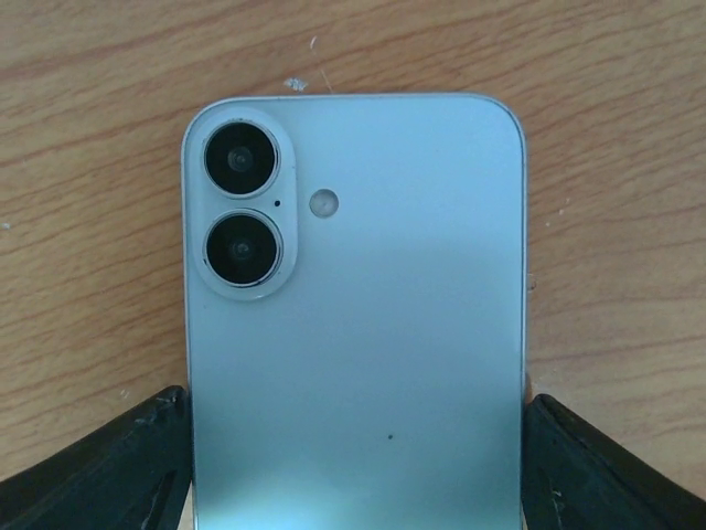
What's the camera's distance to the point at (607,158)?
A: 0.094 m
B: 0.058 m
A: 0.094 m
How distant is the point at (607,158) from the point at (99,54)?
A: 0.193 m
B: 0.115 m
B: 0.115 m
Please determine how far apart the point at (267,260) and the pale green phone at pixel (353,330) are.
0.022 m.
So is the point at (373,474) further from the camera than 0.05 m, would you say?
A: Yes
B: No
A: Yes
